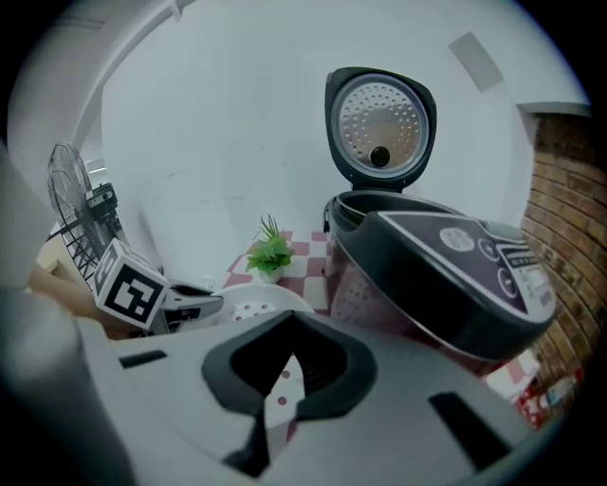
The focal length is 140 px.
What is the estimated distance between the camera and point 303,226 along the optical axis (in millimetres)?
565

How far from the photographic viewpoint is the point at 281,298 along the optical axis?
251mm

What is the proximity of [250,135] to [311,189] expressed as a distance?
294 millimetres

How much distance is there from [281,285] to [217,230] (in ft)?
1.595

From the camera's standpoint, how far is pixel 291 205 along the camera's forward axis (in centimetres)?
53.0

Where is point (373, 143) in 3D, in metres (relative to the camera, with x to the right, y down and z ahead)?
(0.166, -0.219, 0.257)

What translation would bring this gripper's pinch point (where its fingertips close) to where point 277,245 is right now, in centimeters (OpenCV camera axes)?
(-3.8, -4.8, 21.0)

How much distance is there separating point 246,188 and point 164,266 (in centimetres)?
99.3

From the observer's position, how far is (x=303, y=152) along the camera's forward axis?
0.434m

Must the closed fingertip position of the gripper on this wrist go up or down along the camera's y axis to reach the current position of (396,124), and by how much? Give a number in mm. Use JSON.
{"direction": "up", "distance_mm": 311}

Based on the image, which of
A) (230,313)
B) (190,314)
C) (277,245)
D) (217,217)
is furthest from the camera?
(217,217)

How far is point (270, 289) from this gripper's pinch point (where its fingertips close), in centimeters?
16.2

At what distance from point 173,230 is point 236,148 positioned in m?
0.617

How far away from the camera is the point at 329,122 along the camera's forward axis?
23.7 centimetres

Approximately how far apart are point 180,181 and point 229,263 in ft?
1.565

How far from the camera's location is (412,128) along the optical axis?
216 millimetres

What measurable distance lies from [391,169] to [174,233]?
1.035 m

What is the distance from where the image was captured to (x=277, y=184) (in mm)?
500

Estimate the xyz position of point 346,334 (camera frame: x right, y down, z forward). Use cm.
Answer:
(2.8, 5.2, 7.1)

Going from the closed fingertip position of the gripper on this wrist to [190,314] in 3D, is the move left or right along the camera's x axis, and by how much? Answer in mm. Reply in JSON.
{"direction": "left", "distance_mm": 153}

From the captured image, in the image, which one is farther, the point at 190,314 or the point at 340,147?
the point at 340,147

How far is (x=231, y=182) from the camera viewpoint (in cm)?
51.6

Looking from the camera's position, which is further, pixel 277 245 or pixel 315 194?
pixel 315 194

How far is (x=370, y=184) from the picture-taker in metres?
0.295

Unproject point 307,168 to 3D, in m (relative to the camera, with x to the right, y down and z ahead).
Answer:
(0.035, -0.257, 0.458)

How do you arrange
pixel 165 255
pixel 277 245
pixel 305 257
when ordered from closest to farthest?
pixel 277 245, pixel 305 257, pixel 165 255
